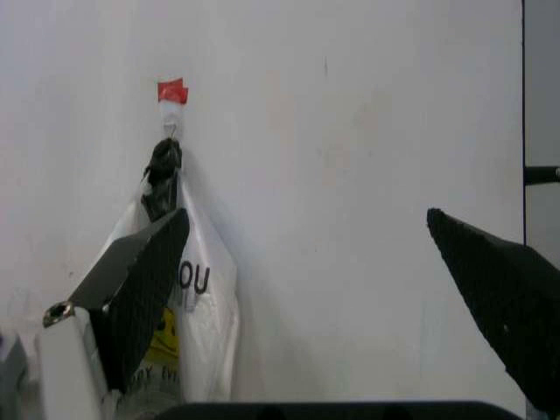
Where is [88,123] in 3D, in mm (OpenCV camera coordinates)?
(-360, -128, 541)

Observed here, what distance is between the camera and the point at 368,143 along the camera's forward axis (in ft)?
1.351

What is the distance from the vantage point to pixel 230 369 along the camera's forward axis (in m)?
0.404

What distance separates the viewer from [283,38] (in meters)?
0.441

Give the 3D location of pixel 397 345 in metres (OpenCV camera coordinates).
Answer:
(0.175, 0.143, 0.406)

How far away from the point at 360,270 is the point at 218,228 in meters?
0.230

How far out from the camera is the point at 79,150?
0.548 m

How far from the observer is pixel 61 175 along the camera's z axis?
559 mm

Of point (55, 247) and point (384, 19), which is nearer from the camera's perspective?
point (384, 19)

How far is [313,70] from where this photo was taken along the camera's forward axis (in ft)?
1.411

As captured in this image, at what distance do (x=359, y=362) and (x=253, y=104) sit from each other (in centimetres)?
33.9

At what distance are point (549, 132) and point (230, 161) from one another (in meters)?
0.438

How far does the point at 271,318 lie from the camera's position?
1.481ft

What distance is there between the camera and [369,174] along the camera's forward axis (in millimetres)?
413

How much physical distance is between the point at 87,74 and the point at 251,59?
1.092 feet

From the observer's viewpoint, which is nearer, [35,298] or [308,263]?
[308,263]

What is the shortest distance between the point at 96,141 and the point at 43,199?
159mm

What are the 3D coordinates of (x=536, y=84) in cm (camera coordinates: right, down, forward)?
(33.4, -12.3, 35.9)

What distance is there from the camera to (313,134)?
1.417ft

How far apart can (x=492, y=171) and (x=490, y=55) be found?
0.114 meters
